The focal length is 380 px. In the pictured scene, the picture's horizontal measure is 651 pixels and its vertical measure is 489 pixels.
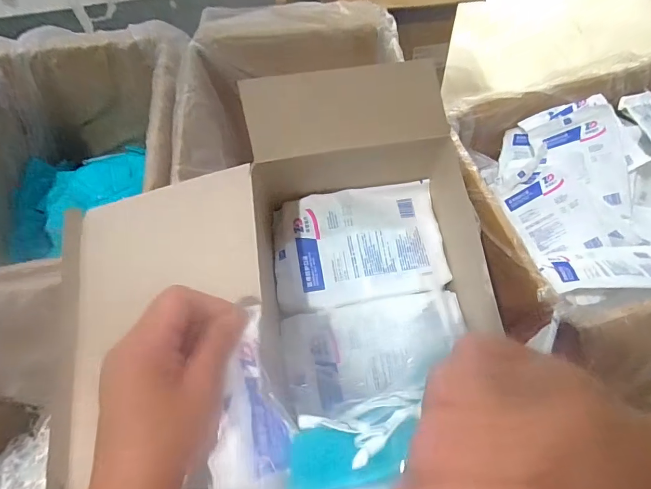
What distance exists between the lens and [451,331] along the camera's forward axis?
0.393 m

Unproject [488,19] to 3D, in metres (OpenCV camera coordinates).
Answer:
(0.806, -1.104, 1.804)

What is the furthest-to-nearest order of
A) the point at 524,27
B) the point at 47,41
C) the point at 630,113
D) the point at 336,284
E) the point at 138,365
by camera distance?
the point at 524,27
the point at 47,41
the point at 630,113
the point at 336,284
the point at 138,365

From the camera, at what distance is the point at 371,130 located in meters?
0.355

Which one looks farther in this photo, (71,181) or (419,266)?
(71,181)

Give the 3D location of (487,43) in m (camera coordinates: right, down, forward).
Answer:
(0.821, -1.012, 1.856)

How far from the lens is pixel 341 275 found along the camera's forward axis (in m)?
0.413

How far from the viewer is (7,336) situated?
0.536m

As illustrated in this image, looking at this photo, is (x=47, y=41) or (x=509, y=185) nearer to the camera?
(x=509, y=185)

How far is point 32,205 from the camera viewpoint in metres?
0.929

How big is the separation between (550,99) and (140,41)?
33.57 inches

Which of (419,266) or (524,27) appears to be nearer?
(419,266)

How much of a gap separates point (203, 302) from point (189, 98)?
1.930 ft

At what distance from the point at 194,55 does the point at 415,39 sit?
0.841 metres

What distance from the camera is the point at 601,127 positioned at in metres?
0.589

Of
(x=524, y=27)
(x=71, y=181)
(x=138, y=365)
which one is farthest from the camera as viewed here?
(x=524, y=27)

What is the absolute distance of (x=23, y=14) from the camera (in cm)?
163.0

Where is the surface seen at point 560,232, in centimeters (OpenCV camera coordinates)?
(39.4, -1.9, 60.2)

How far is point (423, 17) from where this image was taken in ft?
4.088

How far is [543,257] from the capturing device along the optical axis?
58.3 cm

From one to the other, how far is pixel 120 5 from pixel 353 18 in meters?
1.356

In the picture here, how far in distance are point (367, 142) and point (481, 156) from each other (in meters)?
0.496

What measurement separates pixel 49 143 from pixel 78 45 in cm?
27.8
